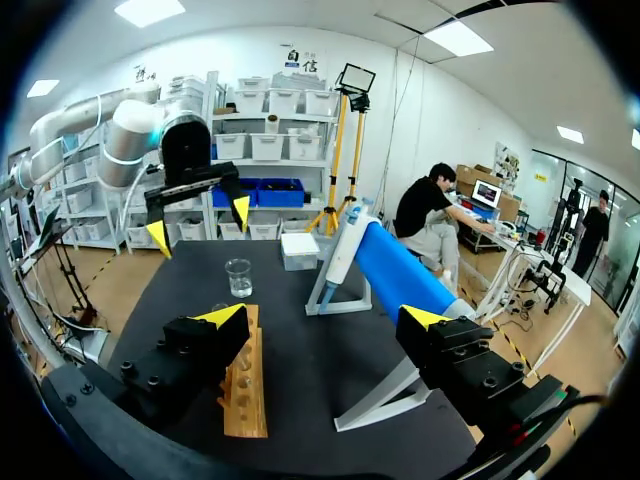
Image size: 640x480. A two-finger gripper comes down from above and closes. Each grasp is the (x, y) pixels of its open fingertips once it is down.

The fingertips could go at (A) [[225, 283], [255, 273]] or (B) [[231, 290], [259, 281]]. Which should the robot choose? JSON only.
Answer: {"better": "A", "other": "slips"}

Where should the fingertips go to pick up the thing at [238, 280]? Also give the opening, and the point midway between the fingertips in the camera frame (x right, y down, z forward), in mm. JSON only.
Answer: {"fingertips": [[223, 277], [255, 273]], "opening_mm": 83, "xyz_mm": [-214, 105, 496]}

